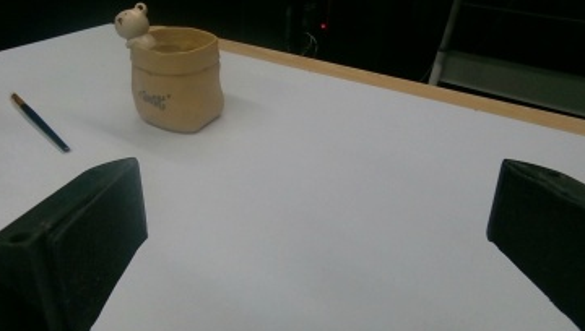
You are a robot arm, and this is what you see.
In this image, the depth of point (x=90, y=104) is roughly 0.364 meters.
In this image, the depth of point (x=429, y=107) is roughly 0.385 meters.
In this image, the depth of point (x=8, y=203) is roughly 0.241 meters.
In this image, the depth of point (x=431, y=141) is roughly 0.330 meters.
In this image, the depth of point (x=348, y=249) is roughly 0.223 meters.
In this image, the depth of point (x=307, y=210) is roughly 0.249 meters.
